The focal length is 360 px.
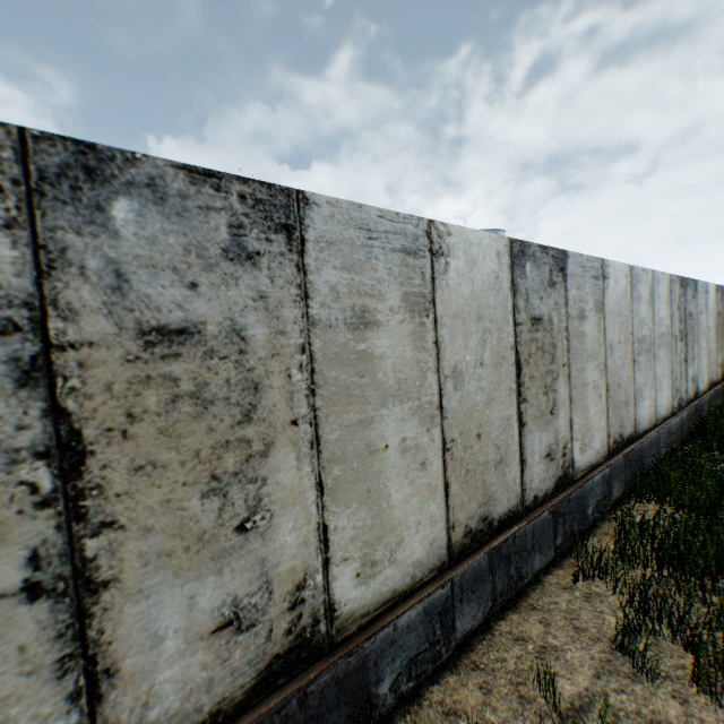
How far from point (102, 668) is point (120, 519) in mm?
650

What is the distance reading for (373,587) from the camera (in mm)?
2598

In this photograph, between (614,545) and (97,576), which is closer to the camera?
(97,576)

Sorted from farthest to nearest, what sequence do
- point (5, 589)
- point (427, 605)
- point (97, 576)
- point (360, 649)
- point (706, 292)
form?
point (706, 292) → point (427, 605) → point (360, 649) → point (97, 576) → point (5, 589)

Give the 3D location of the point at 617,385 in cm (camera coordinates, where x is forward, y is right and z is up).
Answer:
(561, 395, -36)

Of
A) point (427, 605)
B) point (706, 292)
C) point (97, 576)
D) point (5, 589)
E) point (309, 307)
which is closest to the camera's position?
point (5, 589)

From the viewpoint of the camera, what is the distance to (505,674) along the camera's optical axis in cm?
302

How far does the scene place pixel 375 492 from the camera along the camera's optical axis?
8.53 ft

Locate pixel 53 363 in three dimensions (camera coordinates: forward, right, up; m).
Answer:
(1.52, -1.29, -0.01)

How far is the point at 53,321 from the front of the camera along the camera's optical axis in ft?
4.97

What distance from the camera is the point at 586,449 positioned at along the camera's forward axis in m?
4.90

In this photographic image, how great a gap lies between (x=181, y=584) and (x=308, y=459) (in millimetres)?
883

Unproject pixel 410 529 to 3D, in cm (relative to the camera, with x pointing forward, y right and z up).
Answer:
(282, 37, -131)

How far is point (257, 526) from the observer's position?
2062mm

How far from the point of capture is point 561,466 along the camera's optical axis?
175 inches

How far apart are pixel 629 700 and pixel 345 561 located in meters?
2.48

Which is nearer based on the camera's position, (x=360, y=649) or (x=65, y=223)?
(x=65, y=223)

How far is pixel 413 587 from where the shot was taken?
2848 millimetres

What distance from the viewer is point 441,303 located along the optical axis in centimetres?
304

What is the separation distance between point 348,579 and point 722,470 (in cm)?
709

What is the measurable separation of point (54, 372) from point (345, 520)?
181 centimetres

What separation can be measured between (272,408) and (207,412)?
359 millimetres
